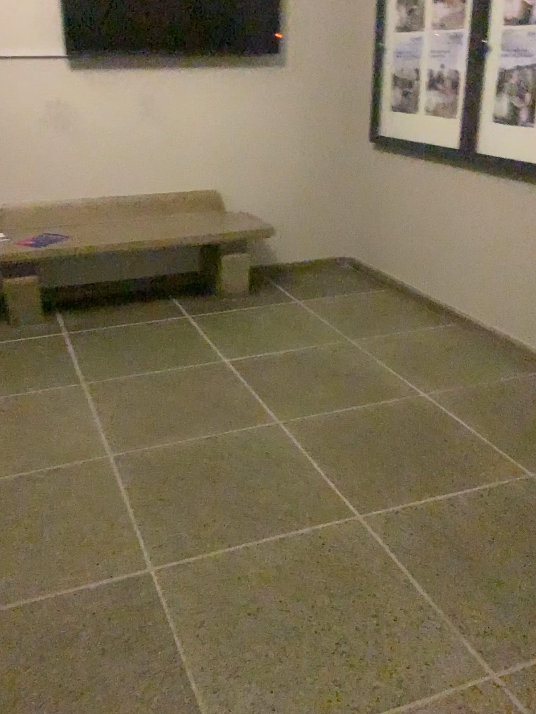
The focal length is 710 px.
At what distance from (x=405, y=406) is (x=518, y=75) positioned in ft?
5.26

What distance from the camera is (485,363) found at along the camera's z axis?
3.50 m

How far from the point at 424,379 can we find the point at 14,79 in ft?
9.01

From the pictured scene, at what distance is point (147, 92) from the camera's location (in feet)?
13.6

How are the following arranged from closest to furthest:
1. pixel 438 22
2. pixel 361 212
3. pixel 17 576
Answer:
pixel 17 576 → pixel 438 22 → pixel 361 212

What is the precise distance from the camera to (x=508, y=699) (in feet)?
5.57

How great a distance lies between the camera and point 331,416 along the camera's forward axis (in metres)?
3.00

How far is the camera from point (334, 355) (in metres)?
3.59

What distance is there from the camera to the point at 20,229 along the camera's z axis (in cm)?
403

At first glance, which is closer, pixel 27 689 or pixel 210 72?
pixel 27 689

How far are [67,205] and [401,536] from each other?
2930mm

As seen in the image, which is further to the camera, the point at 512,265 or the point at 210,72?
the point at 210,72

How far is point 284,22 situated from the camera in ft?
14.0

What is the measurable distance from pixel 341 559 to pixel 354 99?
11.0 feet

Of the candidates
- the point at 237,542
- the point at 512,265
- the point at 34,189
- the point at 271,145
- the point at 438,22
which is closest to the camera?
the point at 237,542

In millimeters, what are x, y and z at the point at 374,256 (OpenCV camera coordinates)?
(724, -685, 4791)

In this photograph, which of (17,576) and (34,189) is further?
(34,189)

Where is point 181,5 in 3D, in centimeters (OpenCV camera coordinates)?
(-49, -200, 396)

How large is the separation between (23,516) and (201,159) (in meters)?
2.75

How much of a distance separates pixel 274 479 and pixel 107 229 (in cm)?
212

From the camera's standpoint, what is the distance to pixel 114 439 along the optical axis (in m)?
2.81

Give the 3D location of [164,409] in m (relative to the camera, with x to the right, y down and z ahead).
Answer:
(-0.45, 0.23, 3.05)

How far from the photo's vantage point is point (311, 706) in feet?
5.50
